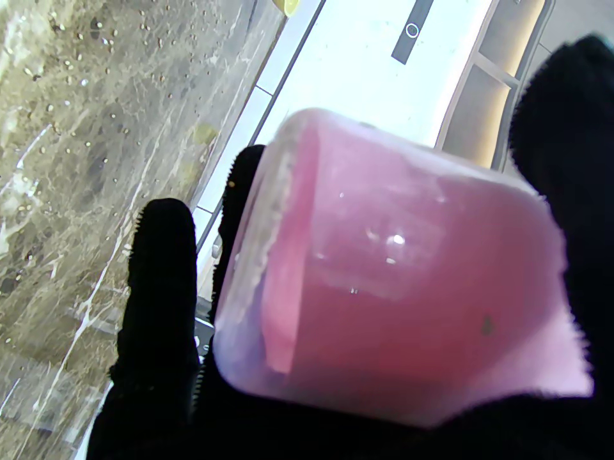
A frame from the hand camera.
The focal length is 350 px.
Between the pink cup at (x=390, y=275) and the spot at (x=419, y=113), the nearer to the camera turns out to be the pink cup at (x=390, y=275).
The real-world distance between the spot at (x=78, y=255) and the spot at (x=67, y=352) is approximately 11 cm.
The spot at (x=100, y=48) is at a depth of 18 cm.
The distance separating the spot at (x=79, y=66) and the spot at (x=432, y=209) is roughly 18 cm.
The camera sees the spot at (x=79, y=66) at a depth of 17 cm.
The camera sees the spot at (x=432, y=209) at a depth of 7 cm.
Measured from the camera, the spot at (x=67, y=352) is 30 cm away.
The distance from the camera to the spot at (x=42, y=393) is 29 cm.
